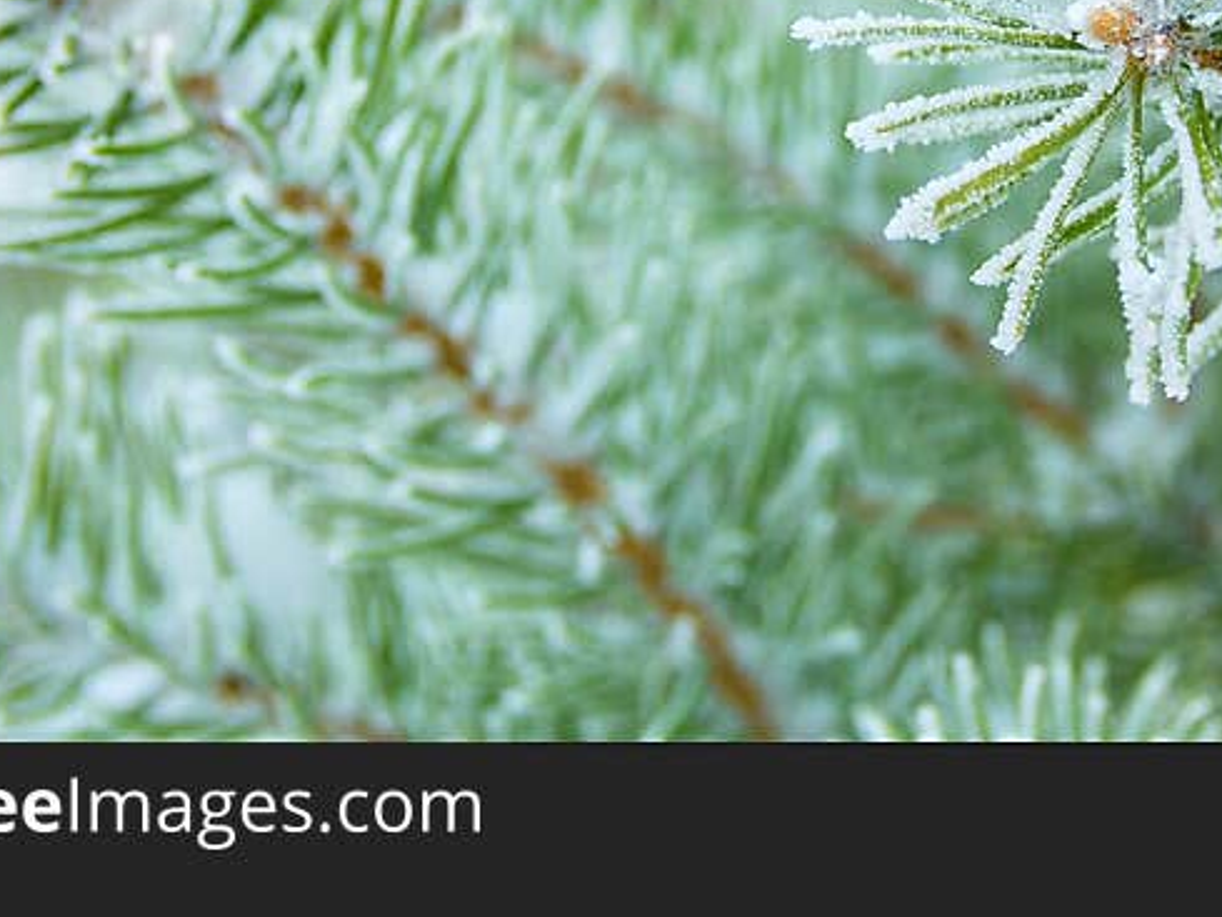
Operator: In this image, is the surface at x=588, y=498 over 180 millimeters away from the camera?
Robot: Yes.
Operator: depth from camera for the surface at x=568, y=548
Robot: Approx. 354 millimeters.
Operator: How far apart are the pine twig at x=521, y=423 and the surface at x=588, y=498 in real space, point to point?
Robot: Approx. 14 millimeters.
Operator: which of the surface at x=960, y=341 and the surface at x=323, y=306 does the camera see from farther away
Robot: The surface at x=960, y=341.
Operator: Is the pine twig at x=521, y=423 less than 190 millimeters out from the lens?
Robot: No.
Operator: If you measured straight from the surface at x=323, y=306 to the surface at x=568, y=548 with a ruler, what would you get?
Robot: Approx. 51 millimeters.
